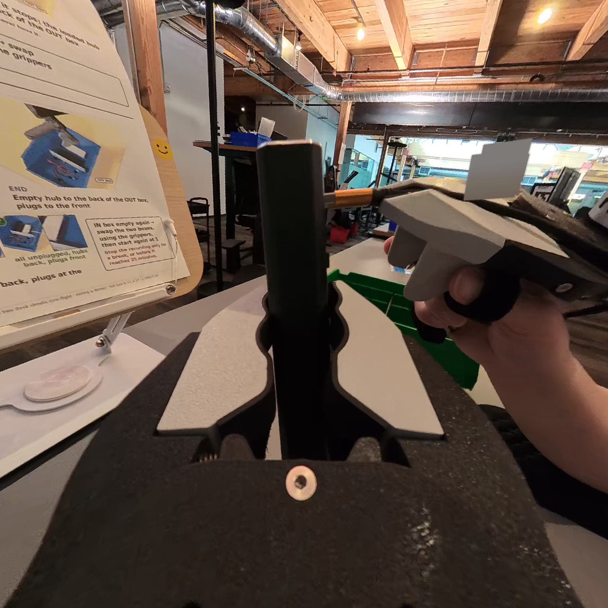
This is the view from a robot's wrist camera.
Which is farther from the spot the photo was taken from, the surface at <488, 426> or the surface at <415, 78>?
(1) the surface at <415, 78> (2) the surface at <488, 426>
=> 1
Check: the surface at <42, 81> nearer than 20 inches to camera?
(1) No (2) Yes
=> 2
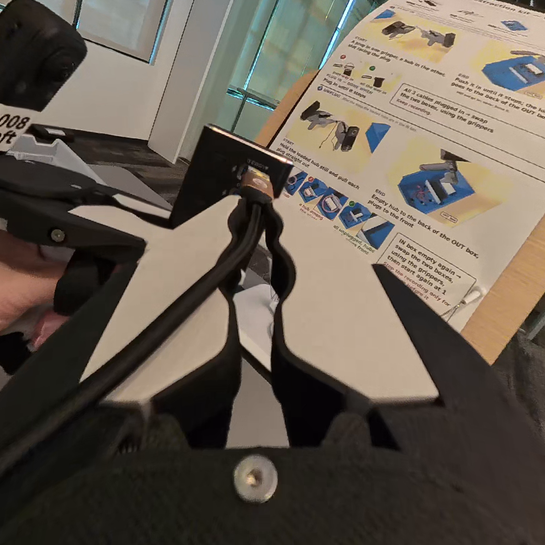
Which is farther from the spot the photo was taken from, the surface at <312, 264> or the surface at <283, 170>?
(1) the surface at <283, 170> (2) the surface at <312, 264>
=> 1
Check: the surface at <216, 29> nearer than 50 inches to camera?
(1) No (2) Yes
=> 1
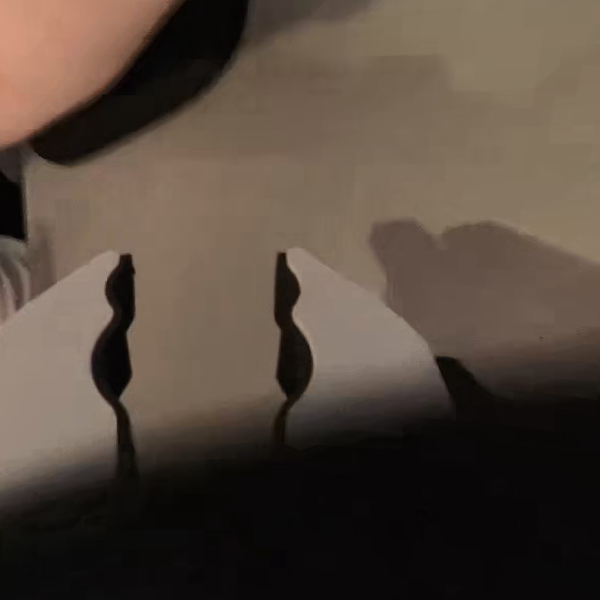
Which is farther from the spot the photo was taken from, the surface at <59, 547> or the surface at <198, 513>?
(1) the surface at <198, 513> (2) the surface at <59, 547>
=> 1
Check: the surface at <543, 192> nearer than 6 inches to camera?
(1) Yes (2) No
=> 2
